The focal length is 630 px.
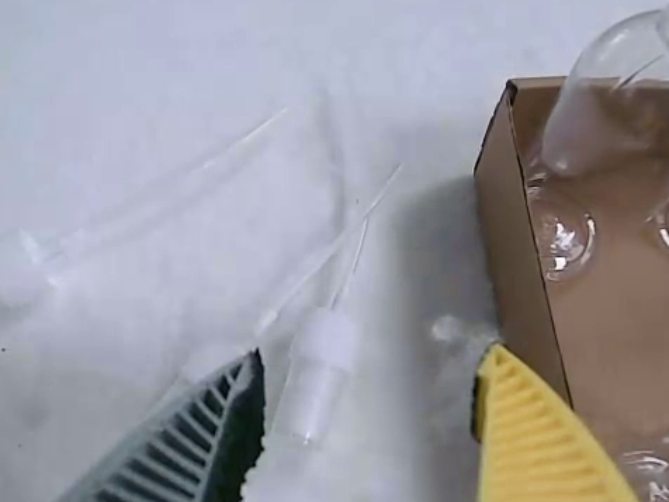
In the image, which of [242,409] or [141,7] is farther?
[141,7]

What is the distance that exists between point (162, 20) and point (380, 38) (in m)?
0.094

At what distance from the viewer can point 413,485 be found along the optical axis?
0.192 m

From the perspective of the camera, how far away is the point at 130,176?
23.7cm

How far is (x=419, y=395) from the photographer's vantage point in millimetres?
204

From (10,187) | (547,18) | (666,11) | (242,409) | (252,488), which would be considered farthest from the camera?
(547,18)

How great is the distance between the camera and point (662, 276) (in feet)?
0.739

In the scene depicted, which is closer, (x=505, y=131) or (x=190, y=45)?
(x=505, y=131)

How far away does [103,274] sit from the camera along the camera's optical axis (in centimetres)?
21.8

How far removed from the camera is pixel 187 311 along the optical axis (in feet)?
0.701

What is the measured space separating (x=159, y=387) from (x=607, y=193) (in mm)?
172

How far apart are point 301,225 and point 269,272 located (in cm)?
2.2

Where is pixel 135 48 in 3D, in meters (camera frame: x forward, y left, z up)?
(0.266, 0.084, 0.085)

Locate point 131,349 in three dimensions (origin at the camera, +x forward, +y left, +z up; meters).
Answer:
(0.207, 0.067, -0.033)

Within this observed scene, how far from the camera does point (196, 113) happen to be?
25.2 centimetres

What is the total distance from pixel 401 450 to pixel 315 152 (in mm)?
114

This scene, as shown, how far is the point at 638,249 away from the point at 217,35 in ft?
0.611

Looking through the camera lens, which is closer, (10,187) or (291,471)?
(291,471)

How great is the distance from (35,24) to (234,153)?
0.364ft

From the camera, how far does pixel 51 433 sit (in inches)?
7.61

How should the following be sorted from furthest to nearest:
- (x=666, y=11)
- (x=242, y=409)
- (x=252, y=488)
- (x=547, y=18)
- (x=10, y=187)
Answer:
(x=547, y=18), (x=10, y=187), (x=252, y=488), (x=666, y=11), (x=242, y=409)

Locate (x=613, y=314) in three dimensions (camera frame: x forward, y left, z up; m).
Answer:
(0.218, -0.093, -0.021)

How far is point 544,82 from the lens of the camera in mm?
203
